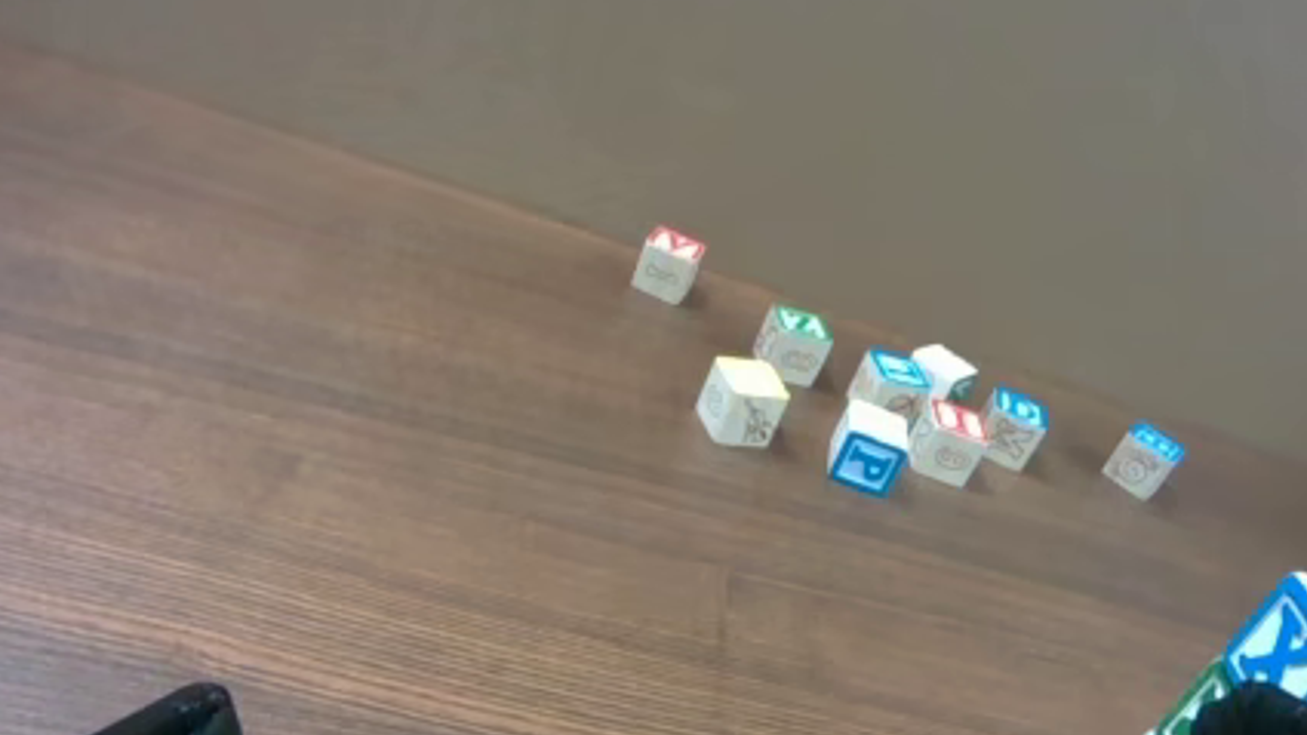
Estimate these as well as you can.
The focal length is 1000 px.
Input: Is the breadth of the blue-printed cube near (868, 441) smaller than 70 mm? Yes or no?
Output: yes
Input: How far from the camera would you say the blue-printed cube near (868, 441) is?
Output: 469 mm
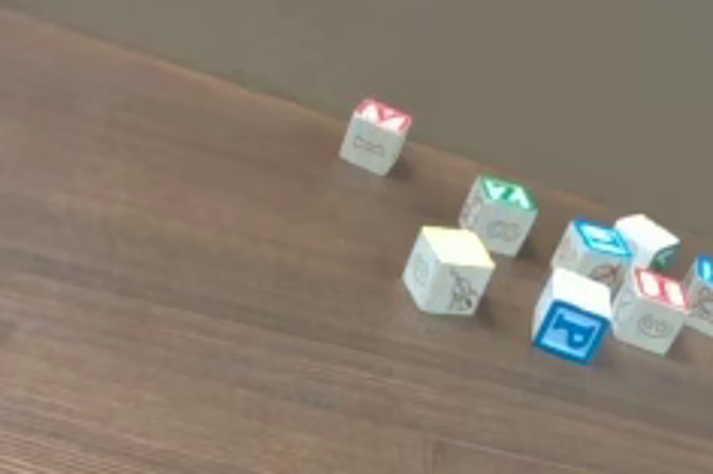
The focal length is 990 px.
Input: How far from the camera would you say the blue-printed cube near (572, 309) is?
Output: 469 mm
